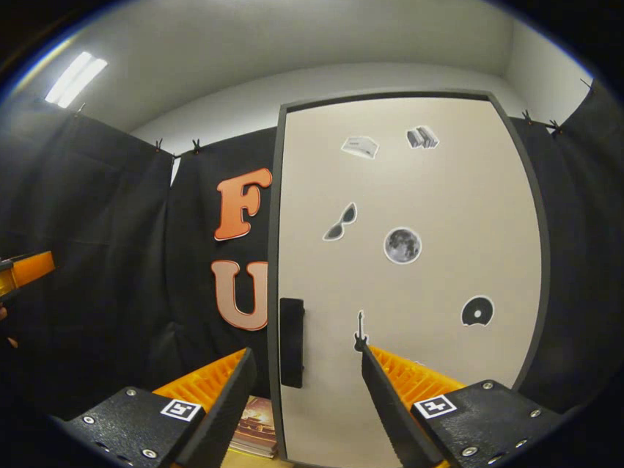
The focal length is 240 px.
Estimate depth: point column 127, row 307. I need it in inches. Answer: 27.3 in
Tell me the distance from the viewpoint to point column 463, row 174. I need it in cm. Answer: 25.8 cm
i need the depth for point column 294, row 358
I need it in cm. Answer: 24.9 cm
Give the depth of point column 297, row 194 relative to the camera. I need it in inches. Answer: 12.8 in
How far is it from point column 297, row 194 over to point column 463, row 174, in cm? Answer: 23.4 cm
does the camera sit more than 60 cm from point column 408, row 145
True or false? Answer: false
